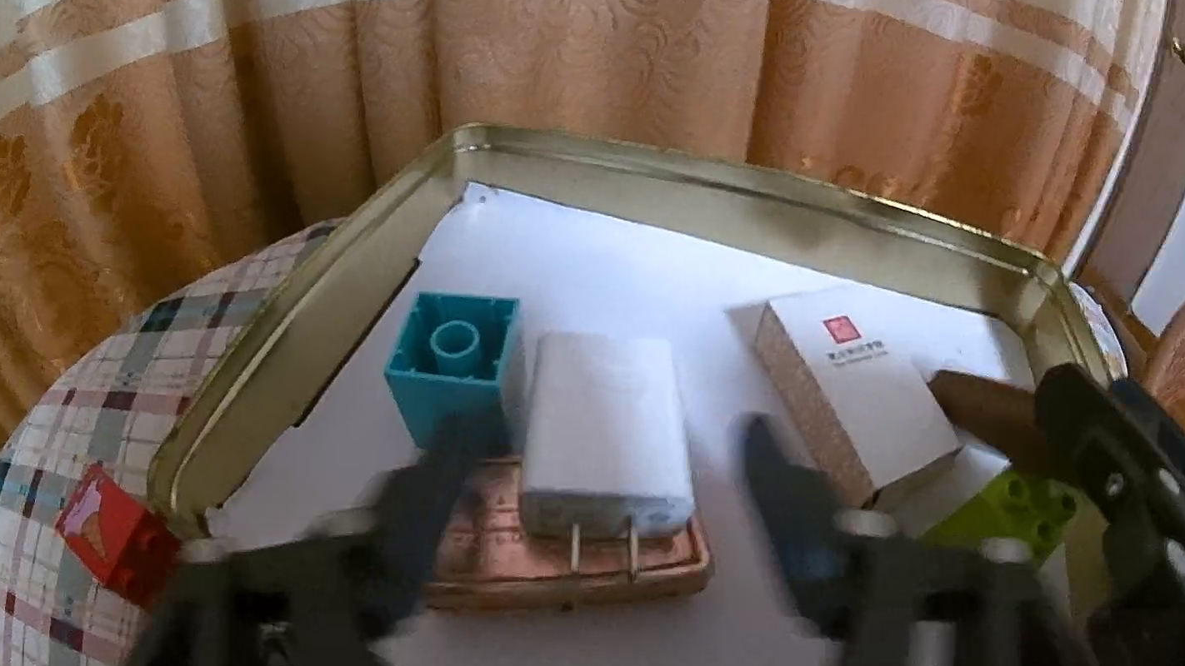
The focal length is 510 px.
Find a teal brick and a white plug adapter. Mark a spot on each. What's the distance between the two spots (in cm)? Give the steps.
Teal brick: at (453, 366), depth ≈ 12.8 cm
White plug adapter: at (607, 433), depth ≈ 11.6 cm
Difference in the image plane ≈ 4.2 cm
Depth difference = 12.8 - 11.6 = 1.2 cm
Total distance = √(difference in the image plane² + depth difference²) = √(4.2² + 1.2²) = 4.4 cm
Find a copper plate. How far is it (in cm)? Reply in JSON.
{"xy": [570, 574], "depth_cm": 10.8}
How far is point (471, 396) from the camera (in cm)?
12.3
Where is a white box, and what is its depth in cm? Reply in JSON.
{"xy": [853, 391], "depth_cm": 14.1}
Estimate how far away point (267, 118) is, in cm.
26.6
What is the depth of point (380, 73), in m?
0.25
